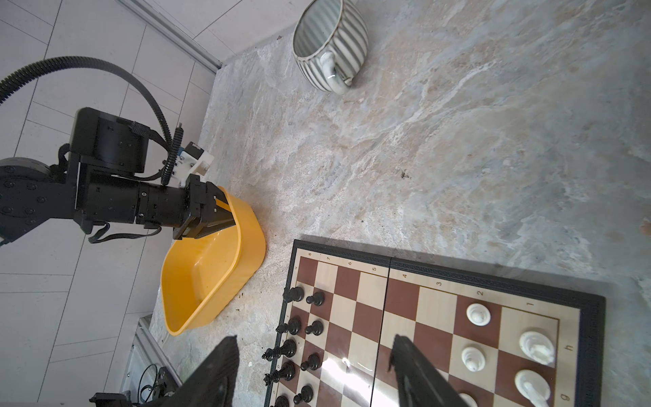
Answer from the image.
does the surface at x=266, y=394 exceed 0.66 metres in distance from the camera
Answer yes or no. No
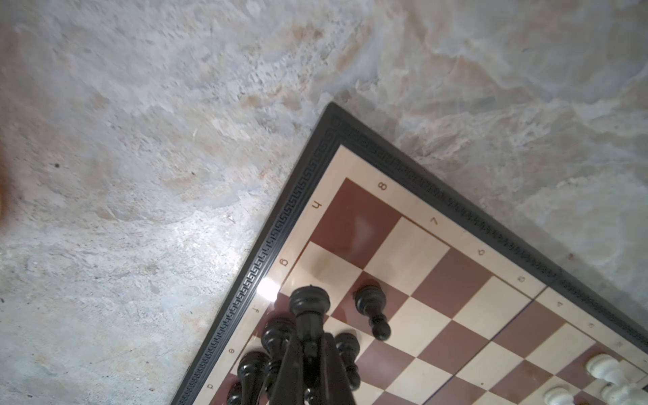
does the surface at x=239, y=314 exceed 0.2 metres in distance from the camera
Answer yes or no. No
